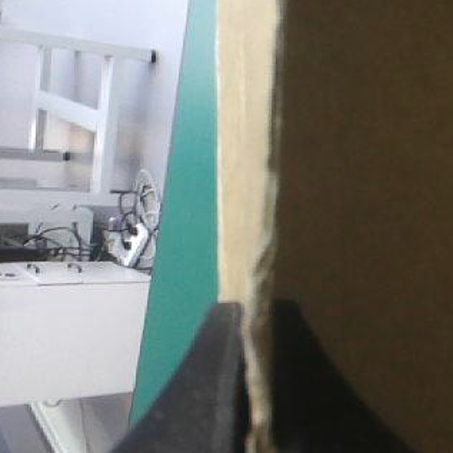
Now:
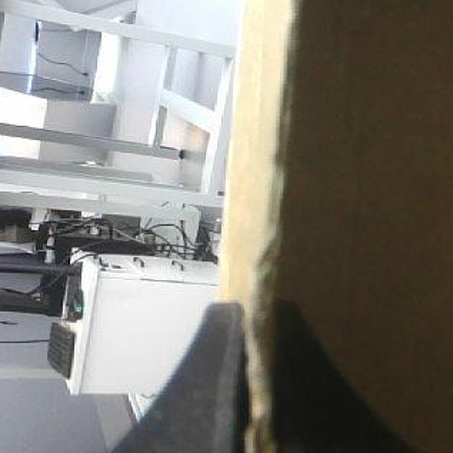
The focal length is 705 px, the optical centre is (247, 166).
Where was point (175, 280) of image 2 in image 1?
[73, 283]
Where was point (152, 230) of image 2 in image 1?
[43, 235]
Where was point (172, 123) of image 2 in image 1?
[53, 125]
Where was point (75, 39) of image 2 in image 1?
out of view
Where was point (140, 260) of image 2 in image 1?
[35, 266]
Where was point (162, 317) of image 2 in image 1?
[62, 321]
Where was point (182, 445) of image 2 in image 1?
on the gripper
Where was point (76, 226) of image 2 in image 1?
out of view
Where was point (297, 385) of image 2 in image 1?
on the gripper
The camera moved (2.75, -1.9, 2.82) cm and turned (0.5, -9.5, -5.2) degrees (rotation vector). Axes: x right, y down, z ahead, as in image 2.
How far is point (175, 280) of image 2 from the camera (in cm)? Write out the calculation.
Same point in image 1: (73, 283)
Lens distortion: small
Without the rotation = (73, 283) rotated by (-0.5, 9.5, 5.2) degrees = (183, 275)
Parallax in x = 183 - 175 = 8 px, too small to triangulate
Depth ≈ 250.2 cm
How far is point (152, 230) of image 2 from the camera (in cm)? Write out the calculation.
Same point in image 1: (43, 235)
Lens distortion: small
Without the rotation = (43, 235) rotated by (-0.5, 9.5, 5.2) degrees = (159, 226)
Parallax in x = 159 - 152 = 7 px, too small to triangulate
Depth ≈ 285.4 cm
